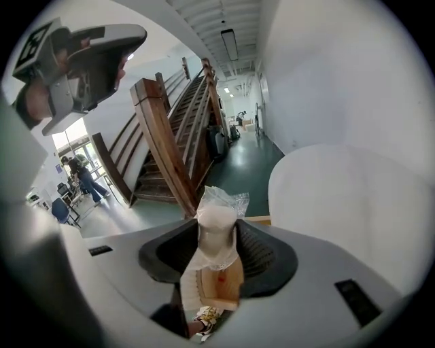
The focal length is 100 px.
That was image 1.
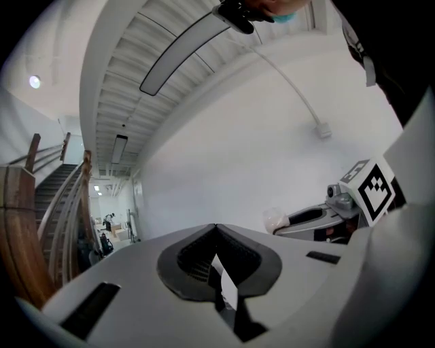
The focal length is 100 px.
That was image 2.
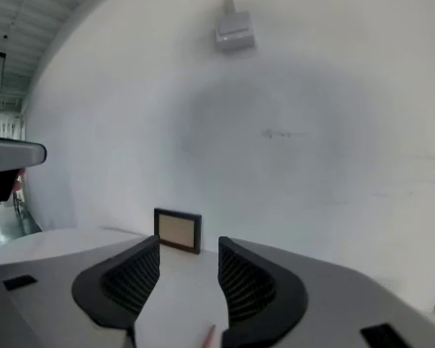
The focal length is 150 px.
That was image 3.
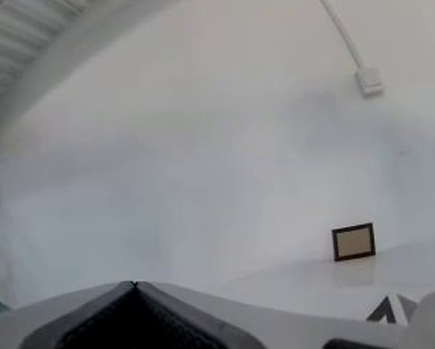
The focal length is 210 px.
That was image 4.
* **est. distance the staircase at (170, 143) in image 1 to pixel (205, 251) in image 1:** 0.83 m.
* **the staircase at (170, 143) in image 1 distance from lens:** 0.78 m.
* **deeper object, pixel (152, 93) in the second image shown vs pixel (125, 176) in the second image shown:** Pixel (125, 176) in the second image shown.
